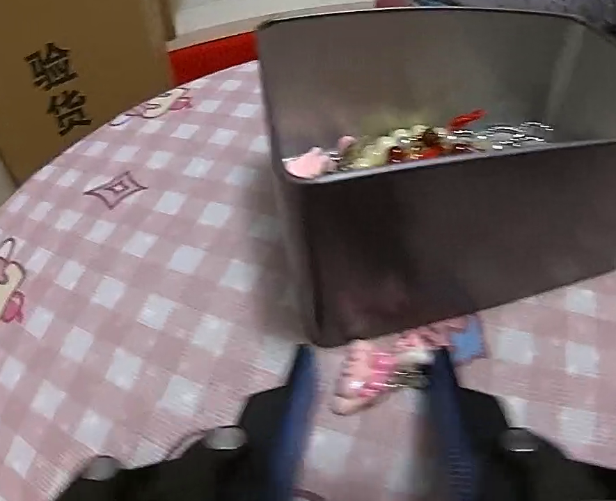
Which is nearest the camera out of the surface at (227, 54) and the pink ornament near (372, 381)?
pink ornament near (372, 381)
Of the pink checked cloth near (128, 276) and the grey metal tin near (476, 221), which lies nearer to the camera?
grey metal tin
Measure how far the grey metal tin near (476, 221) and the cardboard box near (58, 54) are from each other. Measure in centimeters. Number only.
93.4
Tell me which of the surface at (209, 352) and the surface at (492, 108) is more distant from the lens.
surface at (492, 108)
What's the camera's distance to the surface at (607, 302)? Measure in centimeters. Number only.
12.8
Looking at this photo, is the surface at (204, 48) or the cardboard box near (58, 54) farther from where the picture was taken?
surface at (204, 48)
